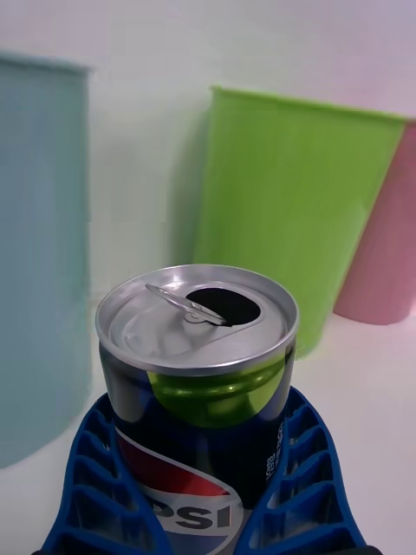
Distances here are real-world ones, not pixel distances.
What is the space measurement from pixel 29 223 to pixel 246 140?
165 millimetres

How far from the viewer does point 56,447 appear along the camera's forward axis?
0.761ft

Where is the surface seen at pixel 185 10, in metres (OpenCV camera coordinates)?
(-0.017, -0.223, 0.280)

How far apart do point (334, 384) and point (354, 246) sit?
132mm

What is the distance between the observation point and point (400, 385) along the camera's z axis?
13.18 inches

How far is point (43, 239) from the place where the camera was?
168 mm

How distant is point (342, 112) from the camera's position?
8.86 inches

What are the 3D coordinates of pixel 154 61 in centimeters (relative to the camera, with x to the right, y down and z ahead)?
(-4.4, -18.6, 28.7)

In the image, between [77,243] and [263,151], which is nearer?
[77,243]

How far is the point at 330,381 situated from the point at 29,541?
0.863 feet

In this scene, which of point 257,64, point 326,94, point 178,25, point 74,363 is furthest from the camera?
point 326,94

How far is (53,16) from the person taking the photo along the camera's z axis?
0.242 meters

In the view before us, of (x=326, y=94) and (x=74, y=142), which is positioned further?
(x=326, y=94)

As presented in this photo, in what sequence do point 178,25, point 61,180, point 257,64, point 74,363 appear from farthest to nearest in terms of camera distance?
point 257,64
point 178,25
point 74,363
point 61,180

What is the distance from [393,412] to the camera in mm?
302

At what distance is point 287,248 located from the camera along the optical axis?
27.6 cm

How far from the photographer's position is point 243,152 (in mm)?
256

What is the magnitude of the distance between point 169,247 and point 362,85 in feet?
1.001

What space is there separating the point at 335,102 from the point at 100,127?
280 millimetres

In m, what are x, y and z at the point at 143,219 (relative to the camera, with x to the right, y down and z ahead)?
(-0.066, -0.062, 0.354)

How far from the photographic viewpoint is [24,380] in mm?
195

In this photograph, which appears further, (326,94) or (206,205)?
(326,94)

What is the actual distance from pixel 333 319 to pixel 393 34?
34.1 cm
